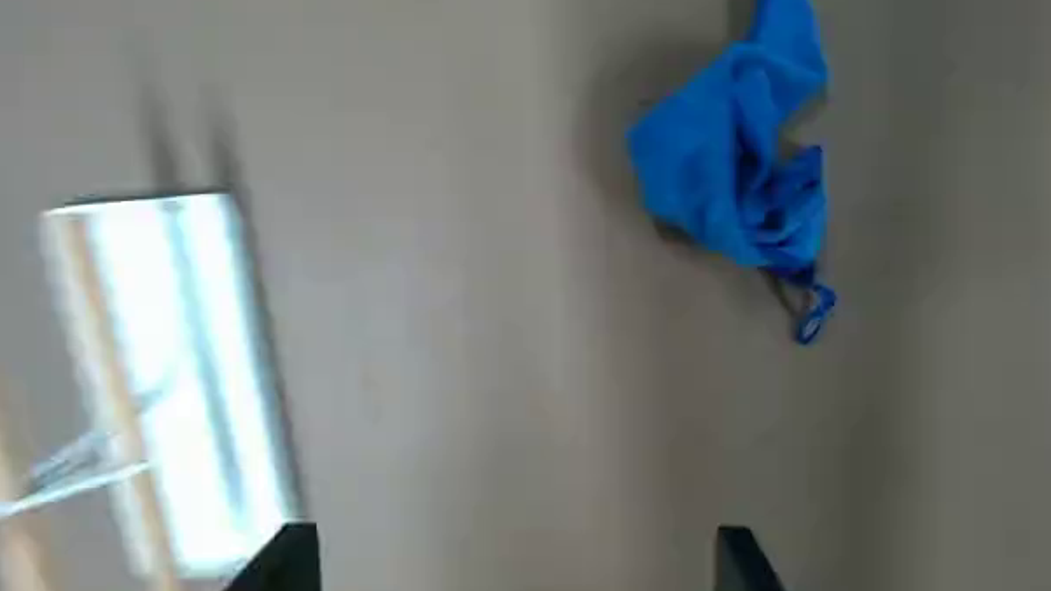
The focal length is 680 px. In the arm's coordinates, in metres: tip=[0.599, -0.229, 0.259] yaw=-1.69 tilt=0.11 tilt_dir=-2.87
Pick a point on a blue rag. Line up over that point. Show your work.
Blue rag: pixel (703, 147)
Where the gripper would land: (533, 304)
Offset right in the picture: about 0.088 m
Offset up in the picture: about 0.090 m
Picture right, in the arm's axes = (cos(yaw), sin(yaw)) = (cos(-1.69), sin(-1.69)) = (-0.119, -0.993)
Picture up, in the arm's axes = (-sin(yaw), cos(yaw)) = (0.993, -0.119)
Move = offset right * picture right + offset up * picture up = 0.088 * (-0.119, -0.993) + 0.090 * (0.993, -0.119) = (0.079, -0.098) m
New position = tip + move = (0.599, -0.229) + (0.079, -0.098) = (0.678, -0.327) m
Distance to move = sqrt(0.079^2 + (-0.098)^2) = 0.126 m
Lined up to begin with (within 0.02 m)? 0.126 >= 0.02, so no
